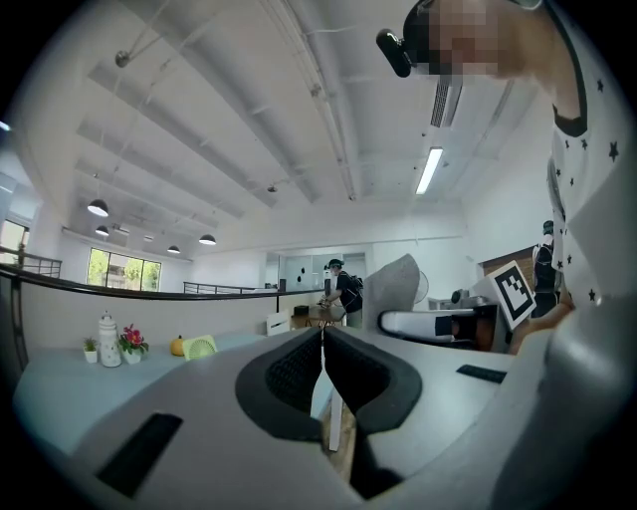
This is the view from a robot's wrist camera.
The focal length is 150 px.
Is the point at [299, 222] in excess of 10 m from the lens?
Answer: Nope
Is the point at [302, 323] in excess of 1 m from the lens?
Answer: Yep
Is the point at [434, 297] in excess of 6.1 m from the lens?
Answer: Nope
Is the point at [281, 166] in excess of 6 m from the lens?
Answer: Nope
Is the point at [197, 345] in excess of 0.2 m from the lens?
Answer: Yep
Is the point at [281, 255] in excess of 3 m from the lens?
Answer: Yep
please estimate depth for the point at [296, 287]
Answer: It's 5.80 m away.
